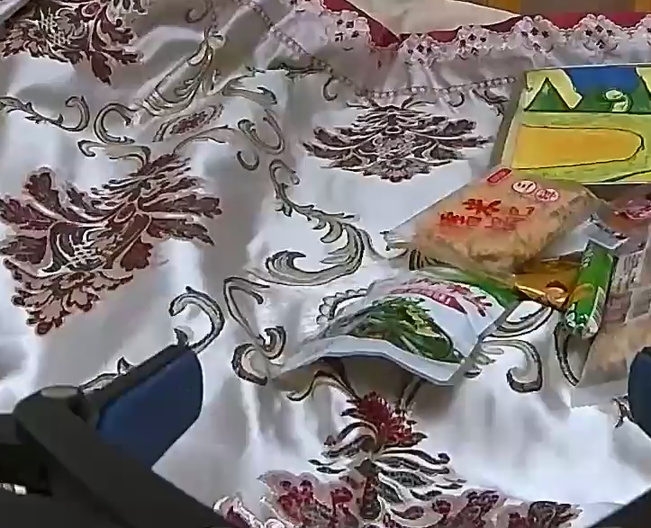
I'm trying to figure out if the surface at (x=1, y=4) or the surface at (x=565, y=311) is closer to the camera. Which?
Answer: The surface at (x=565, y=311).
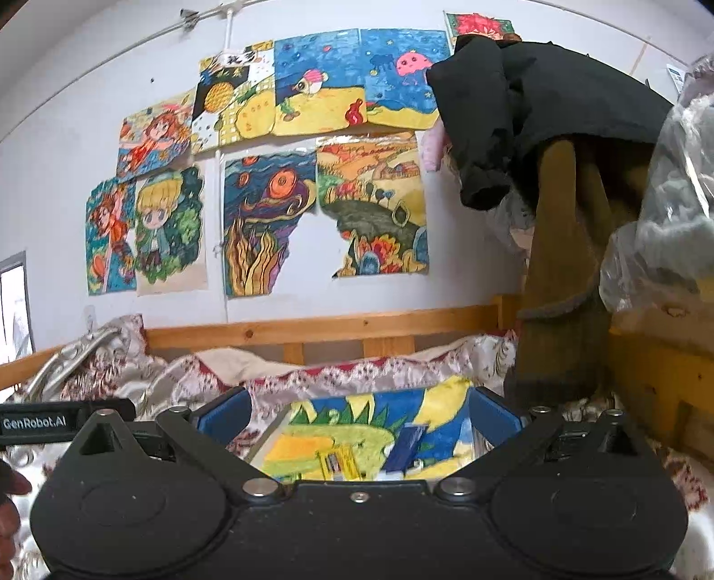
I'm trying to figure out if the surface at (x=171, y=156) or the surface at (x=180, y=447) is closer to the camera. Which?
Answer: The surface at (x=180, y=447).
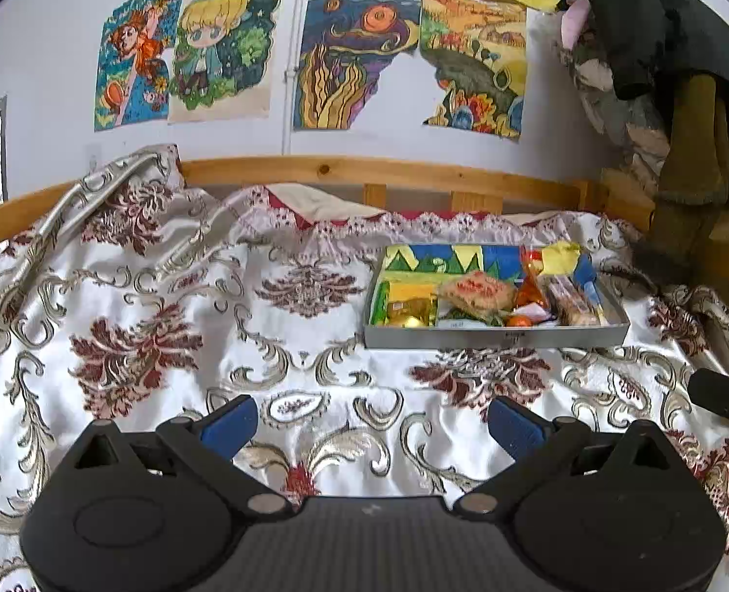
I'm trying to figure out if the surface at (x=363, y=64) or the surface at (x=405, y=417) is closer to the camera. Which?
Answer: The surface at (x=405, y=417).
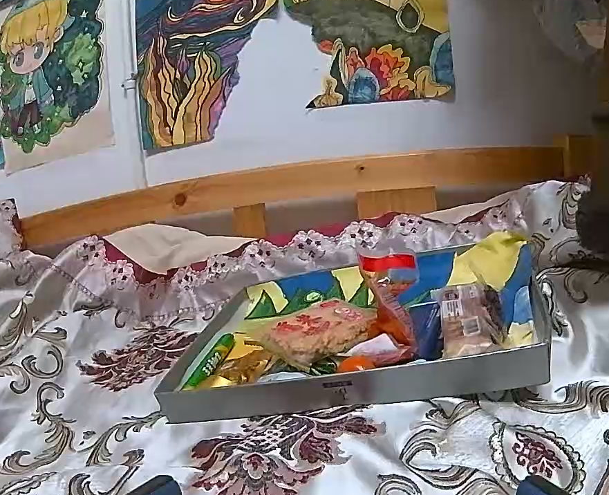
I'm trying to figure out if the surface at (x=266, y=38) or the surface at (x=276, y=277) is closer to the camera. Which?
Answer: The surface at (x=276, y=277).
